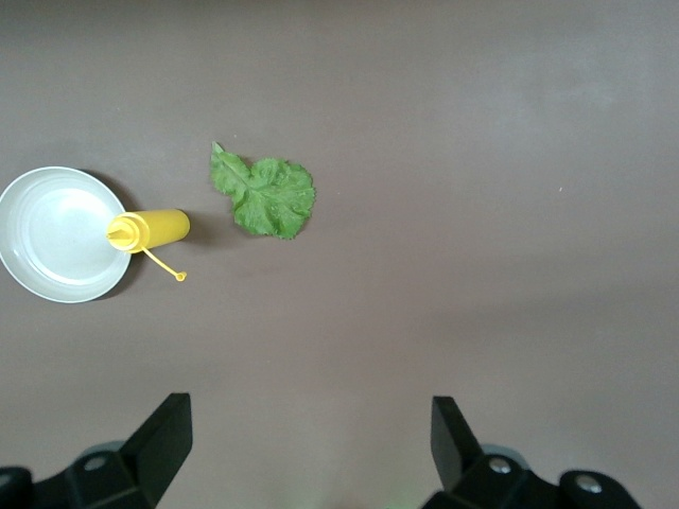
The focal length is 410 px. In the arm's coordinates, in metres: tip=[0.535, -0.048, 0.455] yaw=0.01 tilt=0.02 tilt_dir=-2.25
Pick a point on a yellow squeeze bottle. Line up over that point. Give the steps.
Yellow squeeze bottle: pixel (133, 232)
Spot straight below the gripper: (335, 256)
Error right in the image ≈ -0.225 m
Error up in the image ≈ 0.049 m
Image right, in the arm's axes = (cos(yaw), sin(yaw)) = (cos(0.01), sin(0.01)) = (1.000, 0.010)
Image up, in the arm's axes = (-sin(yaw), cos(yaw)) = (-0.010, 1.000)
Move = error right · image right + error up · image up = -0.225 · (1.000, 0.010) + 0.049 · (-0.010, 1.000) = (-0.225, 0.047) m
New position = tip + move = (0.535, -0.048) + (-0.225, 0.047) = (0.310, -0.001) m
Length of the move = √((-0.225)² + 0.047²) = 0.230 m
Lined up before moving (within 0.02 m)? 0.230 ≥ 0.02, so no
